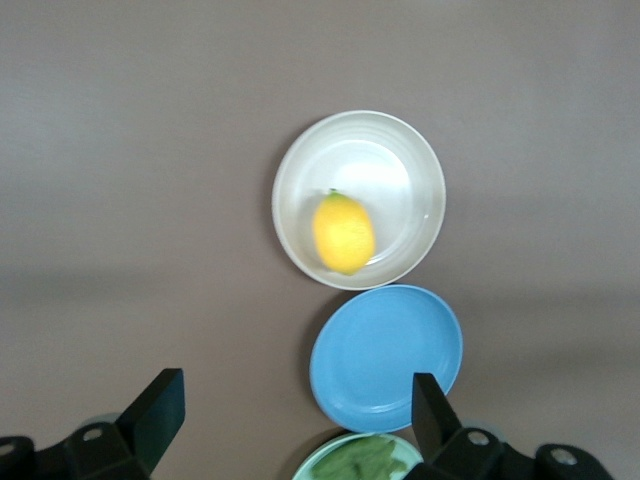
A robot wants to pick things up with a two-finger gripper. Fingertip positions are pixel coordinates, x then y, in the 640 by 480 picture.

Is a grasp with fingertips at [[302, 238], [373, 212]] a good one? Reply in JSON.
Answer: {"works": true}

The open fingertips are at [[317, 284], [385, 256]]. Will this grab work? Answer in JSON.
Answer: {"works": false, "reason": "slips"}

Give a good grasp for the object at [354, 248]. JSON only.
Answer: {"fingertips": [[304, 238], [374, 225]]}

